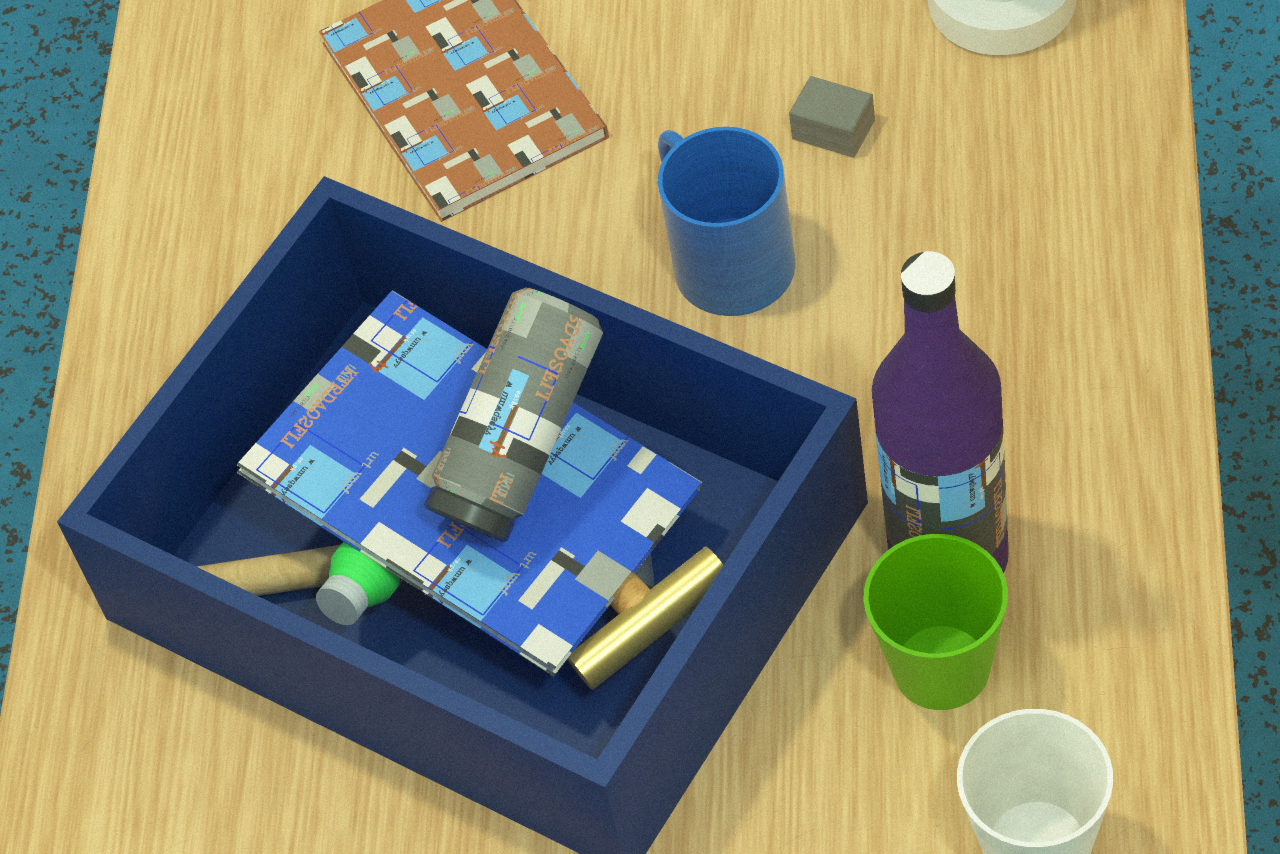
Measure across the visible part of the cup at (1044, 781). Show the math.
True span ≈ 8.9 cm
Edges: (957, 781), (1112, 781)
Span in pixels = 1112 − 957 = 155 px
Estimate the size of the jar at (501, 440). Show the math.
True span ≈ 14.8 cm
Edges: (464, 525), (562, 301)
Span in pixels = √((562 − 464)² + (525 − 301)²) = 244 px
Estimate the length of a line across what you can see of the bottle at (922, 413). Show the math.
True span ≈ 7.4 cm
Edges: (874, 416), (1001, 410)
Span in pixels = √((1001 − 874)² + (416 − 410)²) = 127 px
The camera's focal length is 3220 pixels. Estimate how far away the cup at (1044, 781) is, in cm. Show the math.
Distance = focal length × true span / span in pixels = 3220 × 8.9 / 155 = 184.9 cm
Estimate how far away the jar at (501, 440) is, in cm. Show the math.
Distance = focal length × true span / span in pixels = 3220 × 14.8 / 244 = 195.3 cm
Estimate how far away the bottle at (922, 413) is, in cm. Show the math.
Distance = focal length × true span / span in pixels = 3220 × 7.4 / 127 = 187.6 cm
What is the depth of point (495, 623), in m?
1.966
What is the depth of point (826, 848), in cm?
194.1
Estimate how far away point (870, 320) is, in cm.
215.3
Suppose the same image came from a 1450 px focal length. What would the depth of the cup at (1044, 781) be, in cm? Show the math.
Distance = focal length × true span / span in pixels = 1450 × 8.9 / 155 = 83.3 cm
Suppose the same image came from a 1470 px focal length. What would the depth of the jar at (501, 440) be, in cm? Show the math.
Distance = focal length × true span / span in pixels = 1470 × 14.8 / 244 = 89.2 cm
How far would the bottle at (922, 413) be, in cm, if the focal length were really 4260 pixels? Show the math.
Distance = focal length × true span / span in pixels = 4260 × 7.4 / 127 = 248.2 cm
